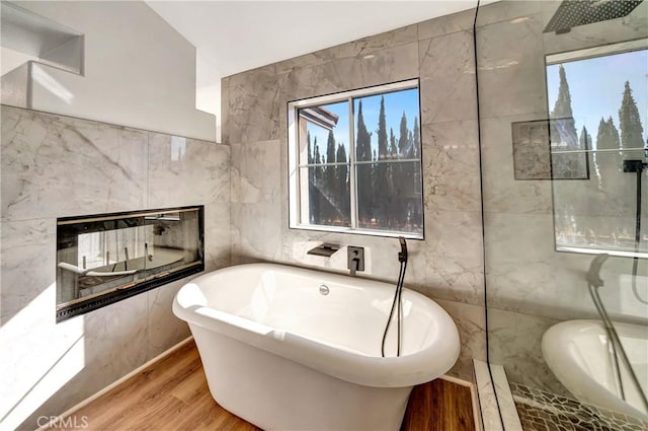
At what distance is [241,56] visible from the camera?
6.99 feet

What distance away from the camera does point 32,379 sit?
1.25 metres

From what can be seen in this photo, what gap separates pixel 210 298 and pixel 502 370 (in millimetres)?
1914

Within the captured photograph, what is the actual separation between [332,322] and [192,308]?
96 centimetres

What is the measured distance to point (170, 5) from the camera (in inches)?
69.1

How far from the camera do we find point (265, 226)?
227cm

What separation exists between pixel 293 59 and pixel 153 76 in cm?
111

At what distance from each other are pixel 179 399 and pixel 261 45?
2.59 meters

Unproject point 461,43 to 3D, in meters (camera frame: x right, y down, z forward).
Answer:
(0.88, -1.11, 1.55)

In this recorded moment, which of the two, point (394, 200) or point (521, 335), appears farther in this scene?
point (394, 200)

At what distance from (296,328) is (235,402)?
2.11ft

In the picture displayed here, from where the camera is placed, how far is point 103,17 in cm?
158

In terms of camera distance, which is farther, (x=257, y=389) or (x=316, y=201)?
(x=316, y=201)

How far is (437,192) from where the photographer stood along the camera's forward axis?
1.63m

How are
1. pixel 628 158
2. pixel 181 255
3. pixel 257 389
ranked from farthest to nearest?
pixel 181 255, pixel 257 389, pixel 628 158

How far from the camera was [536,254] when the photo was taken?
126cm

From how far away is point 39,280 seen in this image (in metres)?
1.27

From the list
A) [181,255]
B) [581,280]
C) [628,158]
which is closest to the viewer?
[628,158]

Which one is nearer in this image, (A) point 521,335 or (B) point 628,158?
(B) point 628,158

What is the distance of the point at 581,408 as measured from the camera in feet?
3.15

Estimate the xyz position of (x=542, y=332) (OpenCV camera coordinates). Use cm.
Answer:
(109, 58, 121)

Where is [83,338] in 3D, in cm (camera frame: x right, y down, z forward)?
(-144, 74, 145)

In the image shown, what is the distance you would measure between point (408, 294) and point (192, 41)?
267 centimetres
